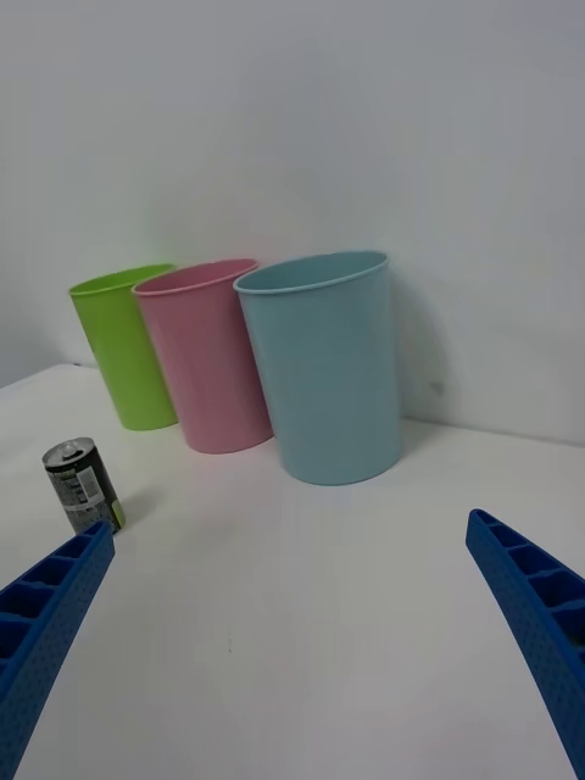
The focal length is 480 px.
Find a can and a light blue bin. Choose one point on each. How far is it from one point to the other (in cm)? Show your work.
Can: at (82, 485), depth ≈ 47.8 cm
Light blue bin: at (327, 366), depth ≈ 46.4 cm
Gap across the image ≈ 27.1 cm
Depth gap = 47.8 - 46.4 = 1.4 cm
Straight-line distance = √(gap across the image² + depth gap²) = √(27.1² + 1.4²) = 27.1 cm
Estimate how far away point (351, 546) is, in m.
0.44
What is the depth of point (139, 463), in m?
0.65
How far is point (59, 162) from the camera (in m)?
0.81
